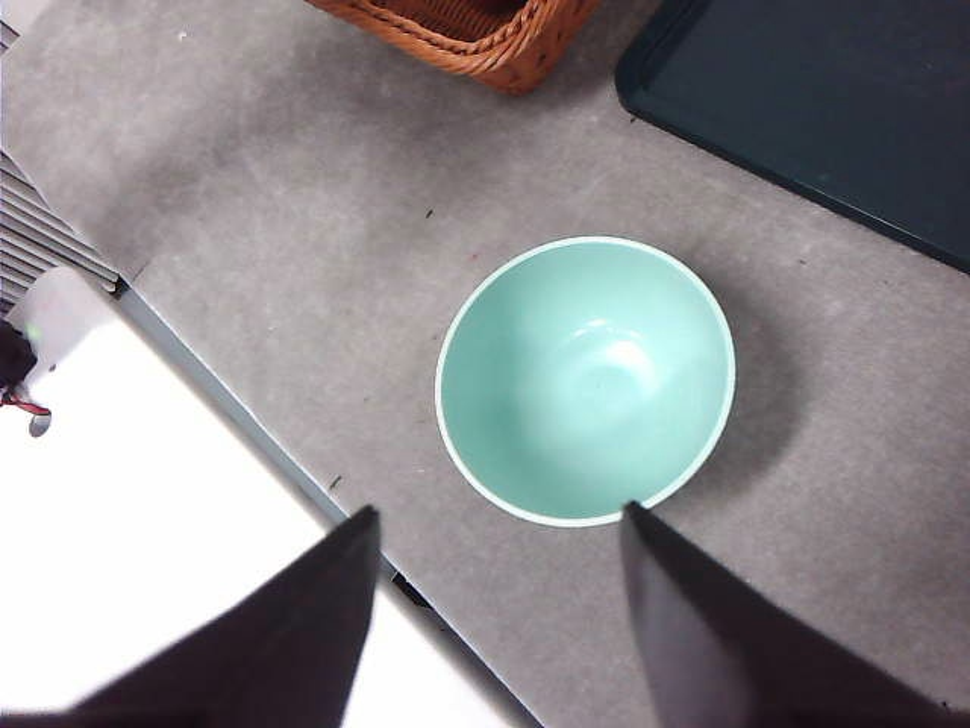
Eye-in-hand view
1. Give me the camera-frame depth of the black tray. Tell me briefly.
Estimated at 12.5 inches.
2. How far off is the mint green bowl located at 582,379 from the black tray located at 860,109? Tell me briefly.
Around 7.0 inches, point to point.
